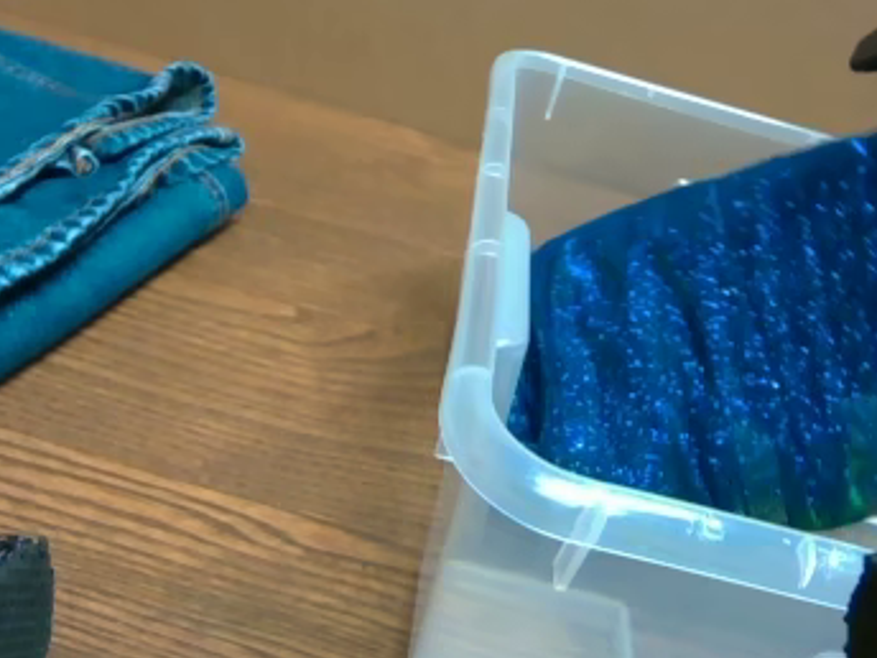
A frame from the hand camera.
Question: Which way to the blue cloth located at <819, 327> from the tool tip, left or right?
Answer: right

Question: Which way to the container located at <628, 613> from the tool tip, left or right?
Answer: right

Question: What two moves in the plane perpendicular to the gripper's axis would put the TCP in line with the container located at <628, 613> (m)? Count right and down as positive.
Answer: 0.040, 0.068

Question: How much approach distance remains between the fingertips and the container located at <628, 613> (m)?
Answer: 0.059

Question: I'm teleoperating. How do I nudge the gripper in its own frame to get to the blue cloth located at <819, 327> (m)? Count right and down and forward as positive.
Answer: 0.121, 0.055, 0.165

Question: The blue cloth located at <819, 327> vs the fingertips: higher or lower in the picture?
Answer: higher

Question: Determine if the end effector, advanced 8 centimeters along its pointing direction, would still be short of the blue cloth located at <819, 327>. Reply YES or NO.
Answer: YES

